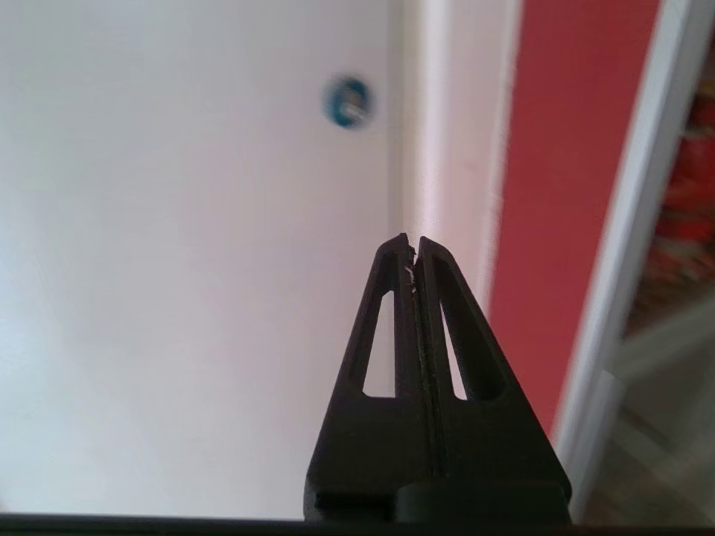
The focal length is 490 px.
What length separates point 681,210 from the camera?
0.616m

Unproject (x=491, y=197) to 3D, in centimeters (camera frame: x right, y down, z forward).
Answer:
(17.1, -9.0, 61.3)

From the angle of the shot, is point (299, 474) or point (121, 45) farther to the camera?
point (299, 474)

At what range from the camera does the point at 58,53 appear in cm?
39.3

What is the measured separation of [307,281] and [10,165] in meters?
0.308

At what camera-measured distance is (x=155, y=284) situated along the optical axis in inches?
20.01

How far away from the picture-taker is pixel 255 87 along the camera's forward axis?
471 millimetres

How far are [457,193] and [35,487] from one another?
1.944ft

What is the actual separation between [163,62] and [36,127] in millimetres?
118

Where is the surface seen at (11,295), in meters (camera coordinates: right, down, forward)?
(-0.320, 0.026, 0.452)

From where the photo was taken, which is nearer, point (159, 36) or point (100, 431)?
point (159, 36)

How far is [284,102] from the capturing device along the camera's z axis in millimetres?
488

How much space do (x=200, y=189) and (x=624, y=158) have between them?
0.406 meters

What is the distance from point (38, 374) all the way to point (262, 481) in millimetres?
343

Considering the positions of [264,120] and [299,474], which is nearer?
[264,120]

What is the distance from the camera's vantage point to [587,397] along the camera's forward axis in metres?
0.565

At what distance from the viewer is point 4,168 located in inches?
16.13

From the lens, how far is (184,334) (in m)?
0.546

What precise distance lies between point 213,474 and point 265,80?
0.507 metres

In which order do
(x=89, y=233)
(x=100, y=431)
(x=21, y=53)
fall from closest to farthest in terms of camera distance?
(x=21, y=53) → (x=89, y=233) → (x=100, y=431)

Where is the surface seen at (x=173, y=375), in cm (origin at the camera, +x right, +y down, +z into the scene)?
(-21.2, 12.4, 56.3)

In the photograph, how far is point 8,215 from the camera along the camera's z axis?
425 millimetres

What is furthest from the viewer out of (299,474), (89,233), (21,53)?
(299,474)
